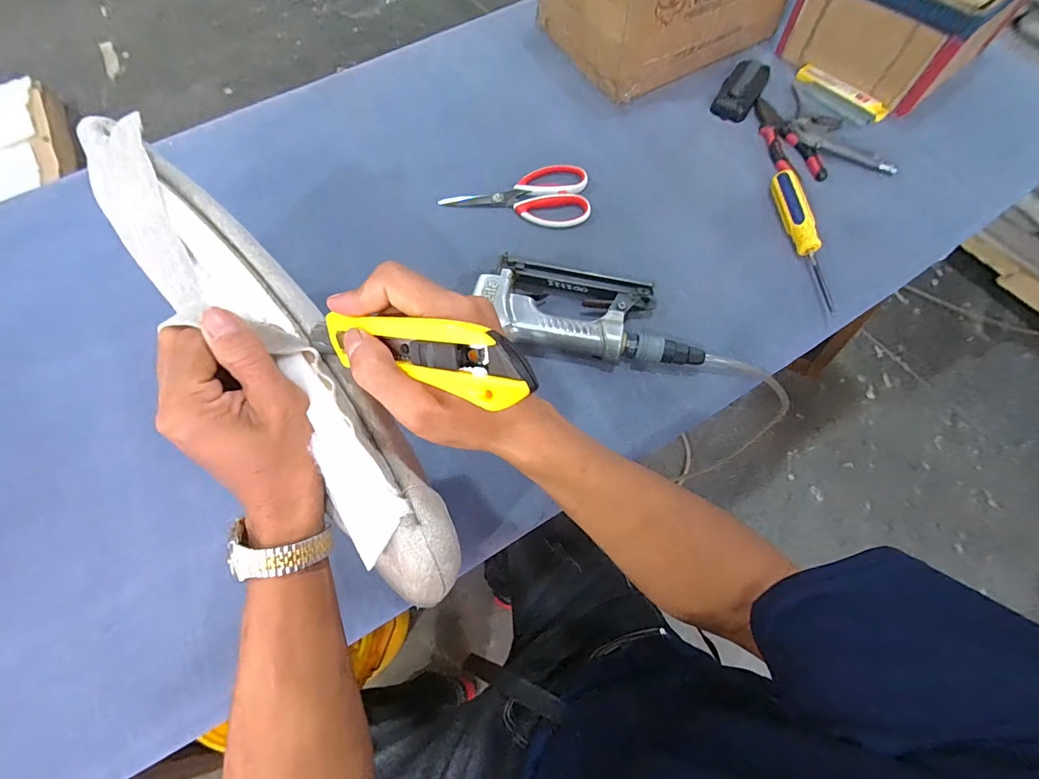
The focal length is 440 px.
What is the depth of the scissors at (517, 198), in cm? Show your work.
Opposite edges: (438, 202), (590, 203)
True span across the line of sight ≈ 19.7 cm
Apparent span = √((590 - 438)² + (203 - 202)²) = 152 px
Distance = focal length × true span / apparent span = 440 × 19.7 / 152 = 57.0 cm
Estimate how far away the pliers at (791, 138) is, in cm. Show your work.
Opposite edges: (754, 106), (827, 172)
True span across the line of sight ≈ 13.4 cm
Apparent span = √((827 - 754)² + (172 - 106)²) = 98 px
Distance = focal length × true span / apparent span = 440 × 13.4 / 98 = 60.2 cm
